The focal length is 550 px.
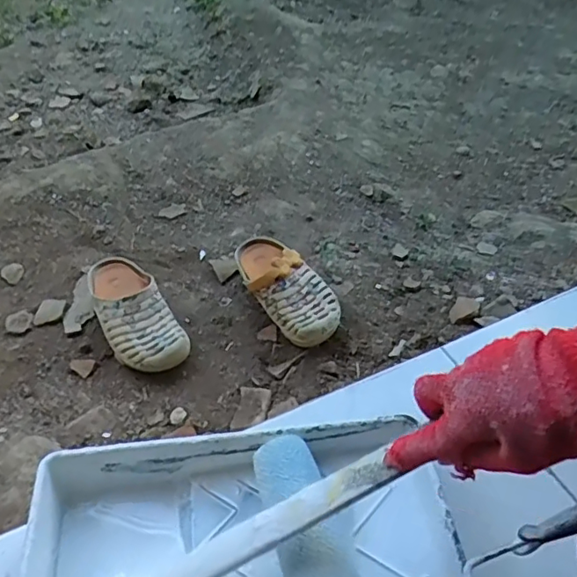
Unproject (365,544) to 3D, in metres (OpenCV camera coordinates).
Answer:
(0.067, 0.222, 0.481)

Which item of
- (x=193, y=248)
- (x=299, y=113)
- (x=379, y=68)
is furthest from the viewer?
(x=379, y=68)

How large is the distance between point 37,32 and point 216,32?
0.612 m

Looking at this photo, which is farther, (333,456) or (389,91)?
(389,91)

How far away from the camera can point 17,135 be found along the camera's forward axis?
135.3 centimetres

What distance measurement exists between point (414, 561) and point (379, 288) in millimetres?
500

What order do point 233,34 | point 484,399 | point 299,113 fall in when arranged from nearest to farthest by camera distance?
point 484,399
point 299,113
point 233,34

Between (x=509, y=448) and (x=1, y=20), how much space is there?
2.144 metres

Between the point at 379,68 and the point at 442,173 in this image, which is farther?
the point at 379,68

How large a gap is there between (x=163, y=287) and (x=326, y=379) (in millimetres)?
326

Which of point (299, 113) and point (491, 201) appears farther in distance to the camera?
point (299, 113)

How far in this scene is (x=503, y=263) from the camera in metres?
0.932

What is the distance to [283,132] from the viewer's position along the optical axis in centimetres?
119.9

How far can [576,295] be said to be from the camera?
74.0 cm

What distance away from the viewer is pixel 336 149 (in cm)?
115.8

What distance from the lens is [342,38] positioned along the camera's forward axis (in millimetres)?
1476

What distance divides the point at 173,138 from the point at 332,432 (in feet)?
2.800

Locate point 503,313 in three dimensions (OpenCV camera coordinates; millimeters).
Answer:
(324, 38, 835)

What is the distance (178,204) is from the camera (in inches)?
41.99

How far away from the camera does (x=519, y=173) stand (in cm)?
117.0

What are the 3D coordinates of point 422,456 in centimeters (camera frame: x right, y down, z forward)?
(9.0, 11.3, 37.3)

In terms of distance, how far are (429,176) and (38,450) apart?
865mm

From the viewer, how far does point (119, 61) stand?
1.648 meters
